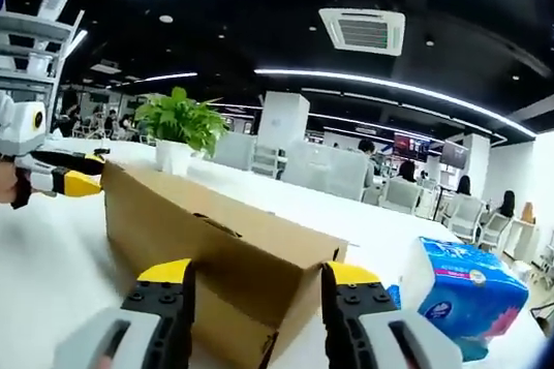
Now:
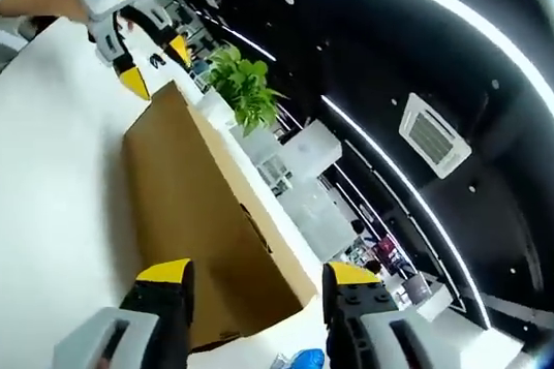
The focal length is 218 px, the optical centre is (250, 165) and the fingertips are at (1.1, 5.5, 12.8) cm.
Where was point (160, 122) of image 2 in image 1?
[117, 200]
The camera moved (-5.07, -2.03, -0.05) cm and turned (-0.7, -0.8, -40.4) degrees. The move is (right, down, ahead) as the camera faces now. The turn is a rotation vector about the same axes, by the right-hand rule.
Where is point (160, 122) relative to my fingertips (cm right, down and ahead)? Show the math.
In image 1: (117, 200)
Lens distortion: too large to triangulate
Depth ≈ 24.2 cm
Right of the camera ≈ -10.8 cm
Down from the camera ≈ -5.2 cm
Offset = (right, down, depth) - fingertips = (-10.8, -5.2, 24.2) - (1.1, 5.5, 12.8) = (-11.9, -10.7, 11.4) cm
Between the fingers? no
